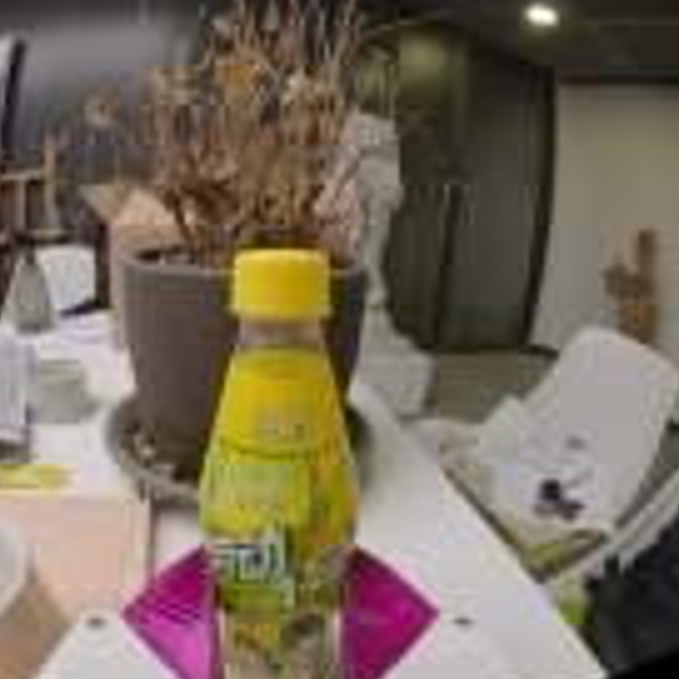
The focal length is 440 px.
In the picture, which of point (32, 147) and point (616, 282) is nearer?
point (32, 147)

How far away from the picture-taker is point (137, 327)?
33.2 cm

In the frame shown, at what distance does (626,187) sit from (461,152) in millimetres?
1456

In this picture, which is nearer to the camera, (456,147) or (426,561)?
(426,561)

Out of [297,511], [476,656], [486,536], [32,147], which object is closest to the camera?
[476,656]

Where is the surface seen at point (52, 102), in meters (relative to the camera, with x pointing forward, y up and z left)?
(1.718, 1.360, 1.478)

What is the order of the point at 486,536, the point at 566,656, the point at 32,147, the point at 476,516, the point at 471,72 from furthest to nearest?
the point at 471,72 > the point at 32,147 > the point at 476,516 > the point at 486,536 > the point at 566,656

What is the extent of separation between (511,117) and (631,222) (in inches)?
50.26

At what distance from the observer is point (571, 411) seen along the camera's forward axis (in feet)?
3.598

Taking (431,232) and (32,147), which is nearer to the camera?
(32,147)

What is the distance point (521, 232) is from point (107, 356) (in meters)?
3.553

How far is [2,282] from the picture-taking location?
189.5 cm

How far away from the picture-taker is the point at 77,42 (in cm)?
165.2

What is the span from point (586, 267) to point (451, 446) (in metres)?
3.083

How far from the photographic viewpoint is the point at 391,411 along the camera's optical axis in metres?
2.215

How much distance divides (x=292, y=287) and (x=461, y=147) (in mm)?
3317

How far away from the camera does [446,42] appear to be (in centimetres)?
264.3

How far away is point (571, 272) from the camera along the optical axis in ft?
11.390

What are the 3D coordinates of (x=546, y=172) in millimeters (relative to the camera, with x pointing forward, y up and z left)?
(3386, 1522, -1892)

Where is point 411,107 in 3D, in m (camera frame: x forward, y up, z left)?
(2.708, 1.619, -0.548)

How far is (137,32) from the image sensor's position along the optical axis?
1.779m

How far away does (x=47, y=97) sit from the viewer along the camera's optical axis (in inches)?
66.72

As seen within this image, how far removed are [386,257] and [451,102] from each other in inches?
51.91
